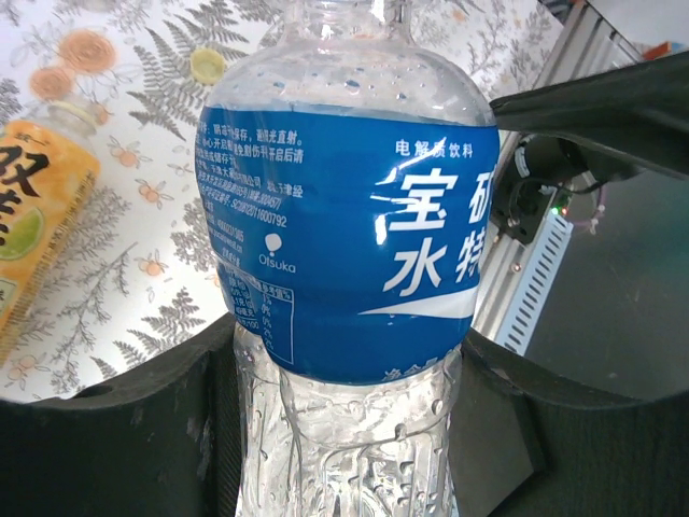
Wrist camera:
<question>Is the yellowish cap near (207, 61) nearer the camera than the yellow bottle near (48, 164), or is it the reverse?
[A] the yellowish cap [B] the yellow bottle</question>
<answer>B</answer>
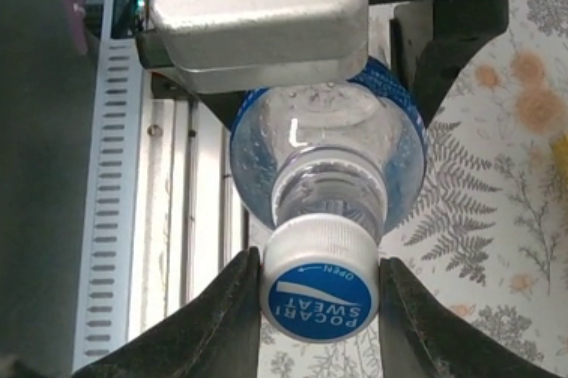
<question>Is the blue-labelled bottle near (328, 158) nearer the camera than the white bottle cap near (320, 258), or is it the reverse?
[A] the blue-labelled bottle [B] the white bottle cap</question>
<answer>B</answer>
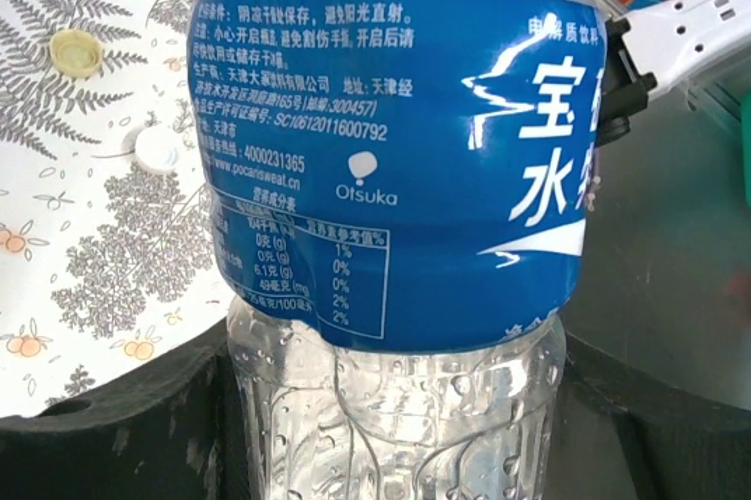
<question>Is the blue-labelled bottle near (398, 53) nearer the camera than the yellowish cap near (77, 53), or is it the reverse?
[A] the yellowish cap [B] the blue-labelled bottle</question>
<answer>B</answer>
